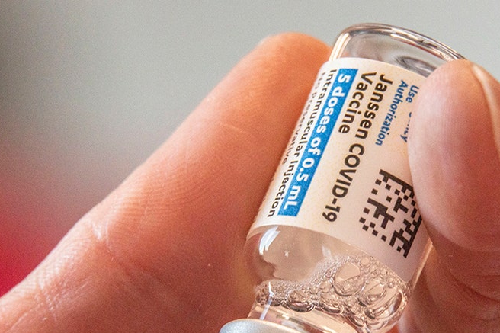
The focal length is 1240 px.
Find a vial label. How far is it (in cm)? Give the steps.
Pixel: (354, 164)
Edges: (351, 58), (355, 246)
Apparent size = sqrt((355 - 351)**2 + (246 - 58)**2) = 188 px
Physical size ~ 1.7 cm
Depth = focal length * physical size / apparent size = 1240 * 1.7 / 188 = 11.2 cm
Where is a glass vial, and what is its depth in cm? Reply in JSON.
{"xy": [332, 236], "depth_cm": 10.7}
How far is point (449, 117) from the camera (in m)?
0.103
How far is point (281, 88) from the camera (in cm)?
14.0
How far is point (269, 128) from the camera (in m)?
0.137
